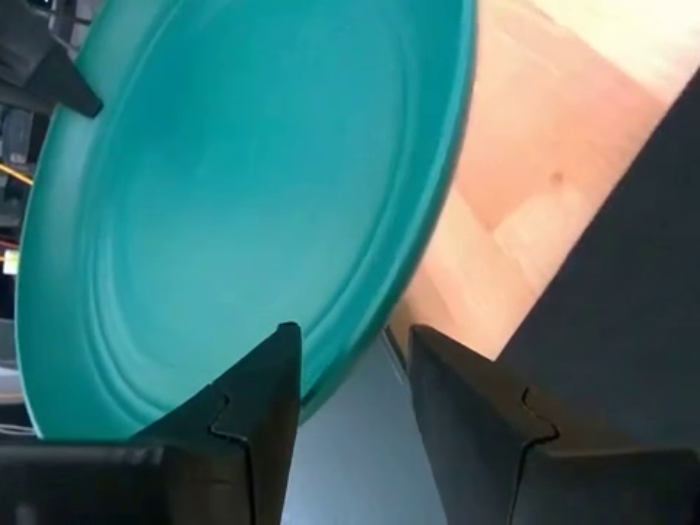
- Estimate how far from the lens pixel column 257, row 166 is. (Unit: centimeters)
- 17.5 cm
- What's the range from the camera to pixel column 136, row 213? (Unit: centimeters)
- 21.7 cm
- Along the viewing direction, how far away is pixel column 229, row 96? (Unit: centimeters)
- 19.2 cm
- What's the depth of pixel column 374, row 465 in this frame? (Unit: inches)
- 11.4 in
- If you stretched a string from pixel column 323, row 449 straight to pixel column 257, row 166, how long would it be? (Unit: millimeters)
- 227 mm
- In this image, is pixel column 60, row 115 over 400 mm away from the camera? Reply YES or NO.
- NO
